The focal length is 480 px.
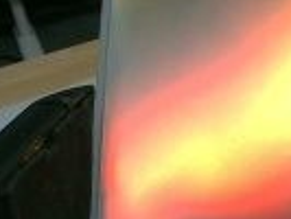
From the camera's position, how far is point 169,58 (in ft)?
0.284

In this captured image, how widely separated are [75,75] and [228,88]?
1.255ft

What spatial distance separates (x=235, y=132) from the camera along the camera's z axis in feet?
0.271

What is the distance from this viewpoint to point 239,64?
84 millimetres

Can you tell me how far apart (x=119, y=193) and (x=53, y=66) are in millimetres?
402

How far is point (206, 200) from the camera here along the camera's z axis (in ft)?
0.265

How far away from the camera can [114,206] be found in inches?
3.27

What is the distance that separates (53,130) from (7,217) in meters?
0.017

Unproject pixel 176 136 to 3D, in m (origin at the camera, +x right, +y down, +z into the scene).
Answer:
(0.006, 0.005, 0.084)

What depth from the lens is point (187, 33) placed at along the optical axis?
0.285ft

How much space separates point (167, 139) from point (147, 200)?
1.1cm

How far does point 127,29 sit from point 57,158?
27mm

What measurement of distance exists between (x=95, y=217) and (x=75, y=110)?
19 mm

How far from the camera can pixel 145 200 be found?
82 millimetres

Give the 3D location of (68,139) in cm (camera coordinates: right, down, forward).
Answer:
(-1.2, 0.5, 8.2)

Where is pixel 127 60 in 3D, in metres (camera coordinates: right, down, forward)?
(-0.003, -0.009, 0.088)

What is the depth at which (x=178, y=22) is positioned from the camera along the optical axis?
0.088 metres

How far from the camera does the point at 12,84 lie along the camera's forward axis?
1.509 ft
